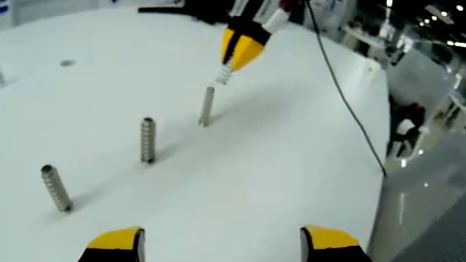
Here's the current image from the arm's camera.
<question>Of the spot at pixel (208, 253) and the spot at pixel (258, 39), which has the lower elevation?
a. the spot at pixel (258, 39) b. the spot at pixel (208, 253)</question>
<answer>b</answer>
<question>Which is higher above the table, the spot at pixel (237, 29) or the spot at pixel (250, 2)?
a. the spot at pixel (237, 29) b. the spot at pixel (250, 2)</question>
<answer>b</answer>
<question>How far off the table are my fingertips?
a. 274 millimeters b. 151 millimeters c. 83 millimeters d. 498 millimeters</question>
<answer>c</answer>
